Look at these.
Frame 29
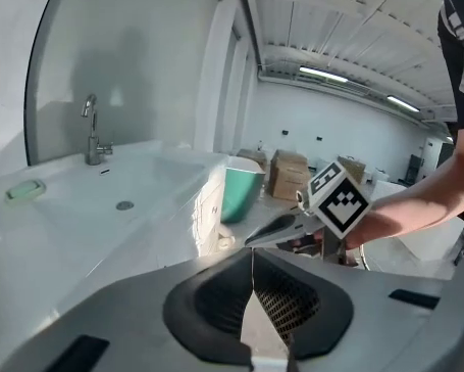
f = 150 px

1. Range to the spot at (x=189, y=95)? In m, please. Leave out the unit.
1.36
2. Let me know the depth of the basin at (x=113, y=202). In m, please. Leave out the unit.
0.52
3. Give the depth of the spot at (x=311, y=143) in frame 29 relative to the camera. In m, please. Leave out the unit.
4.19
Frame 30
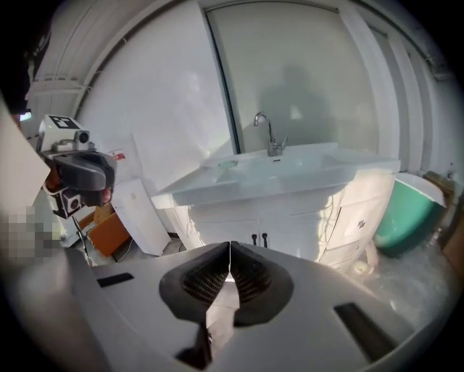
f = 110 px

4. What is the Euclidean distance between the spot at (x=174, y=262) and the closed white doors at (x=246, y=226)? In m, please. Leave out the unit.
0.31
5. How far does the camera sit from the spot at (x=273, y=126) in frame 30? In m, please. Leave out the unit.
0.72
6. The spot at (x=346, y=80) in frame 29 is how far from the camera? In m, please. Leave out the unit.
2.52
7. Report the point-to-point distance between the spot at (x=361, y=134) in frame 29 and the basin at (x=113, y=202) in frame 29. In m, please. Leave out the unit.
5.61
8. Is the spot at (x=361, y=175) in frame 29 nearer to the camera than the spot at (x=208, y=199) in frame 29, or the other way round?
spot at (x=208, y=199) in frame 29
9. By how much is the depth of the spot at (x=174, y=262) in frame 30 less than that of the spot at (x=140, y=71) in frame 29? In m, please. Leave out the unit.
0.68
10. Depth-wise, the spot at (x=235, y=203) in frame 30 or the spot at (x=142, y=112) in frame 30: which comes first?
spot at (x=235, y=203) in frame 30
